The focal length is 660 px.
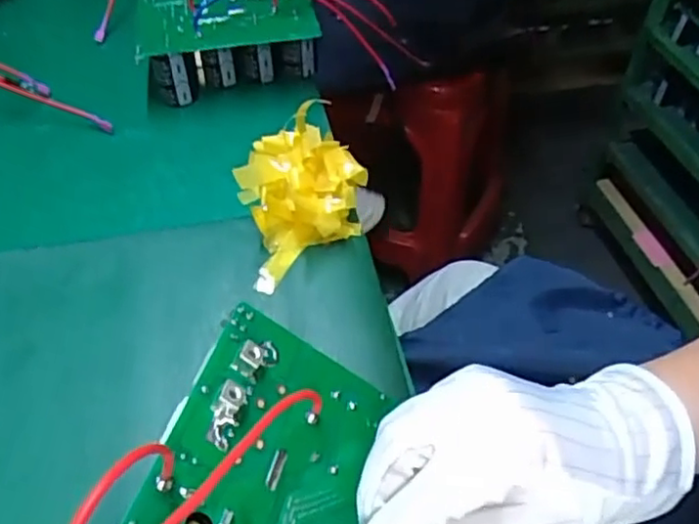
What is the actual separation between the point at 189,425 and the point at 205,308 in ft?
0.563

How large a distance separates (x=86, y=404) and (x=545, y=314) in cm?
38.9

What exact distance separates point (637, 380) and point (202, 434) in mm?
197

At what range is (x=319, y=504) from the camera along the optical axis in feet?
0.934

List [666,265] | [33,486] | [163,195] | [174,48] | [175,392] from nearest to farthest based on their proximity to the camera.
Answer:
[33,486] → [175,392] → [163,195] → [174,48] → [666,265]

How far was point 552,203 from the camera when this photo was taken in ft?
4.849

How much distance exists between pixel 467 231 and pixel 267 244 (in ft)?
2.873

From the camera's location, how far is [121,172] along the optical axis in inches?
21.06

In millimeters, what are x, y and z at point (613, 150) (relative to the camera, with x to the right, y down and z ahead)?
(514, -218, 1315)

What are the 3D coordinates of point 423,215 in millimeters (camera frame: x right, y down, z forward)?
(134, -84, 1210)

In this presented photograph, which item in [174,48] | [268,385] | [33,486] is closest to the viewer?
[268,385]

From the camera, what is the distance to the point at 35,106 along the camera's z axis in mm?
553

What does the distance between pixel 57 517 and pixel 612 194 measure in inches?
48.34

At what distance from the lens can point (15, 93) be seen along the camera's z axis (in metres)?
0.548

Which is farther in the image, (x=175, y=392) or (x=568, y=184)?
(x=568, y=184)

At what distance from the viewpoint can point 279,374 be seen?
1.015 feet

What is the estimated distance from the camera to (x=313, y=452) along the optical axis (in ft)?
0.980

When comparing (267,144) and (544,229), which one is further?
(544,229)

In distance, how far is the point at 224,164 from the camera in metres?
0.535

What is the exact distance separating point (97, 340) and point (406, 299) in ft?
1.132

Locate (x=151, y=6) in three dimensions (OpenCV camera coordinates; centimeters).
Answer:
(-17.7, -22.8, 58.6)

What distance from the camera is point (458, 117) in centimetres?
107.5

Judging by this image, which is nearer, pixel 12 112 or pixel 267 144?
pixel 267 144
